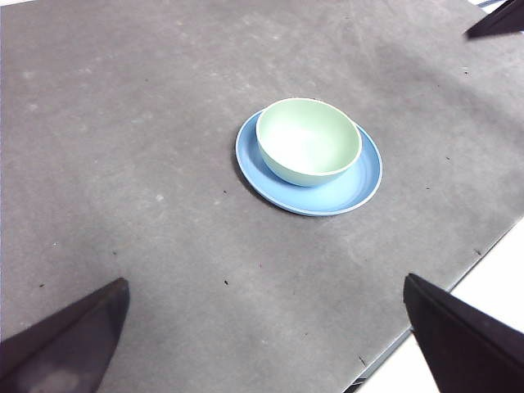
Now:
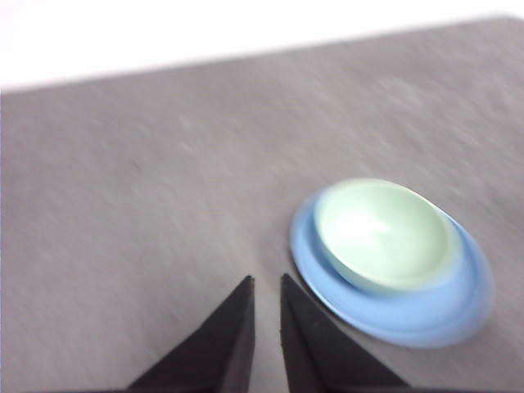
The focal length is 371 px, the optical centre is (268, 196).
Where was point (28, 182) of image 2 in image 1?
out of view
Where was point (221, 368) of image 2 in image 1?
on the gripper
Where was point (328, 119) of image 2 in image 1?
[192, 61]
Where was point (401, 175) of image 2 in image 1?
hidden
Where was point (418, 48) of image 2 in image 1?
out of view
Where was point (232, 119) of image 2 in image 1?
[87, 69]
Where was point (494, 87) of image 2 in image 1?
[346, 18]
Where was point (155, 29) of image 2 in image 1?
out of view
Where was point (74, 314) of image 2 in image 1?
out of view
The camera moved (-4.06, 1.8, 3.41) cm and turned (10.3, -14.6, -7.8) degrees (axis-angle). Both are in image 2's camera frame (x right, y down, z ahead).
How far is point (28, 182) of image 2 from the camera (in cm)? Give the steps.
Same point in image 1: out of view, so can't triangulate
Depth ≈ 50.1 cm
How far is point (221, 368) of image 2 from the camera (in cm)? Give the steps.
Same point in image 1: it moves with the camera, so can't triangulate
Depth ≈ 7.4 cm
